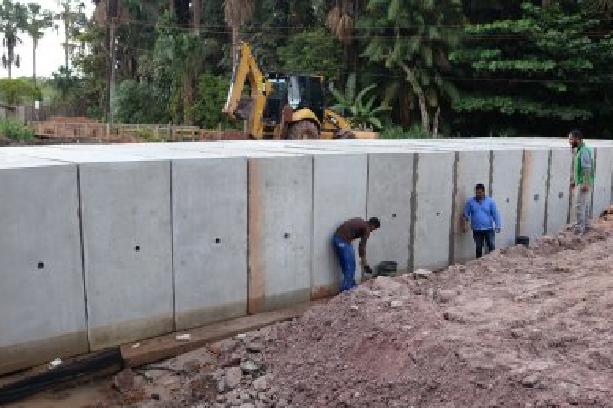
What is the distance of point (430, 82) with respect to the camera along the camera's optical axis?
106 ft

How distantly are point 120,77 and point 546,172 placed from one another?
39.8 metres

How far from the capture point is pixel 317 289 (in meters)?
9.44

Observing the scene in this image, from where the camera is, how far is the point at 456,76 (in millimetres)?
32883

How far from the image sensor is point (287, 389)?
6.48 m

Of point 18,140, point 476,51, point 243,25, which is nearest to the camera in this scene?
point 18,140

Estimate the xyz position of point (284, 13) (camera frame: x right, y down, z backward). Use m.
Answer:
(-1.25, -11.04, -37.61)

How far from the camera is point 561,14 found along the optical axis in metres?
30.1

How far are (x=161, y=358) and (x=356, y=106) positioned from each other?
26.4 m

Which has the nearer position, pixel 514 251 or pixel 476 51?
pixel 514 251

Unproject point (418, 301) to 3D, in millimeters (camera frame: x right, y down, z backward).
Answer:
(1380, 1202, -7865)

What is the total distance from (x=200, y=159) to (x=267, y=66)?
2991 centimetres

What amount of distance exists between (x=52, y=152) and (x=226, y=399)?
479 cm

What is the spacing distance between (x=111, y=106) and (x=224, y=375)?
37.5 m

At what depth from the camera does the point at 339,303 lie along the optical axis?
7.76m

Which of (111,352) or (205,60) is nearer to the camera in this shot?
(111,352)

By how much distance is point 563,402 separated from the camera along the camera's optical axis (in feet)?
16.0

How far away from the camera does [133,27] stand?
44344 millimetres

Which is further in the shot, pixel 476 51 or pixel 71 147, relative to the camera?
pixel 476 51

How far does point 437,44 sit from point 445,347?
27.3 m

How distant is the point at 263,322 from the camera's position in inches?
330

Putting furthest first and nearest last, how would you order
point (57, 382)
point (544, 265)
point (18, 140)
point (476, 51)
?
point (476, 51), point (18, 140), point (544, 265), point (57, 382)

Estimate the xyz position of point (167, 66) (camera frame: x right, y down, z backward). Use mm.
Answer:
(-8356, -8294, -39631)
